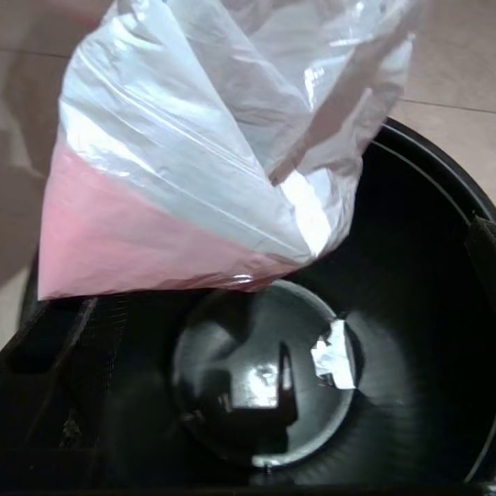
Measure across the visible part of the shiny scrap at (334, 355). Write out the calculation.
Actual span ≈ 3.7 cm
Edges: (312, 359), (348, 353)
Span in pixels = √((348 − 312)² + (359 − 353)²) = 36 px
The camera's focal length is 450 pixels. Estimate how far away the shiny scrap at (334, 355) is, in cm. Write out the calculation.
Distance = focal length × actual span / span in pixels = 450 × 3.7 / 36 = 46.2 cm
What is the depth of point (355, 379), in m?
0.45
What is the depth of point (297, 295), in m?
0.47
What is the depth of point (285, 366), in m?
0.46
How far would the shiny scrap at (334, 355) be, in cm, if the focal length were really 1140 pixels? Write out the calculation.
Distance = focal length × actual span / span in pixels = 1140 × 3.7 / 36 = 117.2 cm
